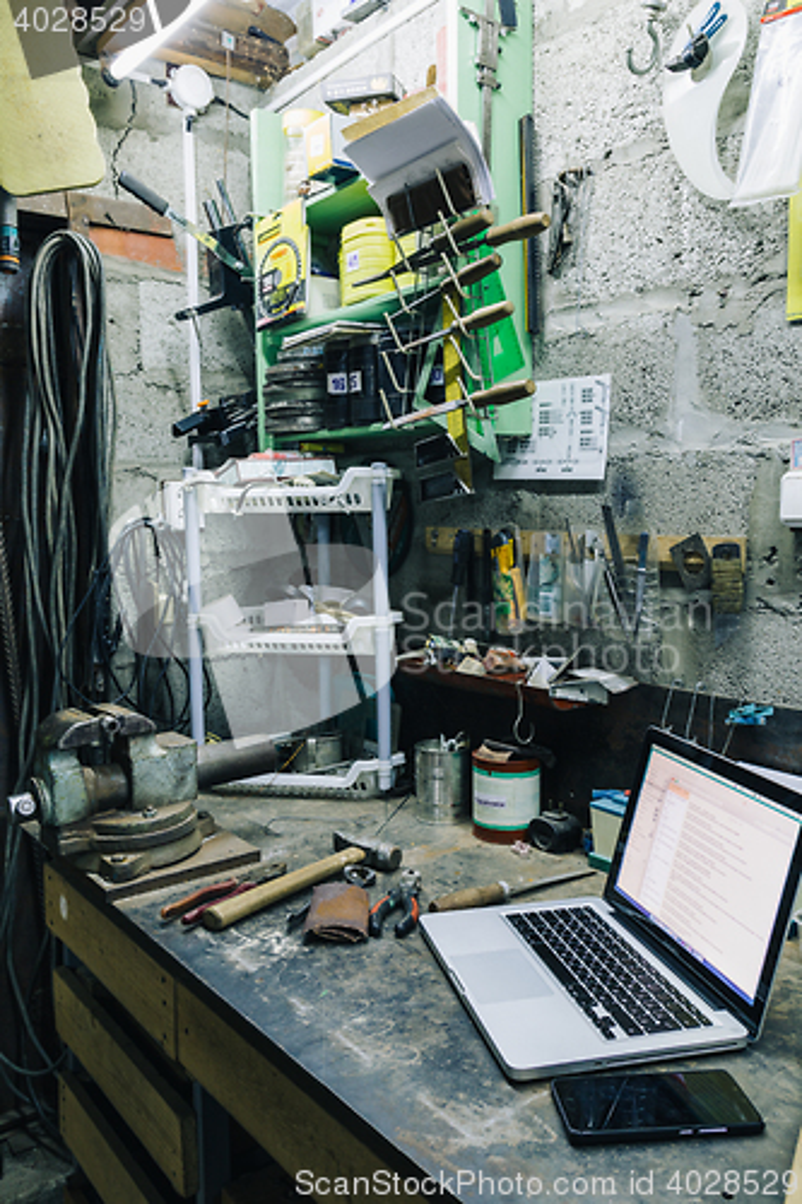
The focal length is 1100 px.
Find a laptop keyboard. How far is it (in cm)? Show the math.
Location: (605, 974)
Edges: (514, 913), (702, 1027)
Apparent size = sqrt((702 - 514)**2 + (1027 - 913)**2) = 220 px
True size ~ 20.3 cm
Depth = focal length * true size / apparent size = 1100 * 20.3 / 220 = 101.5 cm
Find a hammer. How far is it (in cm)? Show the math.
Location: (302, 880)
Edges: (203, 921), (396, 846)
Apparent size = sqrt((396 - 203)**2 + (921 - 846)**2) = 207 px
True size ~ 22.6 cm
Depth = focal length * true size / apparent size = 1100 * 22.6 / 207 = 120.1 cm
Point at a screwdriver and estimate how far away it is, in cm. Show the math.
Location: (461, 569)
Edges: (451, 634), (466, 530)
Apparent size = sqrt((466 - 451)**2 + (634 - 530)**2) = 105 px
True size ~ 14.5 cm
Depth = focal length * true size / apparent size = 1100 * 14.5 / 105 = 151.9 cm
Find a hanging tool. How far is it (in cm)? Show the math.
Location: (468, 242)
Edges: (360, 282), (547, 215)
Apparent size = sqrt((547 - 360)**2 + (282 - 215)**2) = 199 px
True size ~ 23.8 cm
Depth = focal length * true size / apparent size = 1100 * 23.8 / 199 = 131.6 cm
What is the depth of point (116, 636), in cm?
172.6
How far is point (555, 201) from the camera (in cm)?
140.5
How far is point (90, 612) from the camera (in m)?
1.721
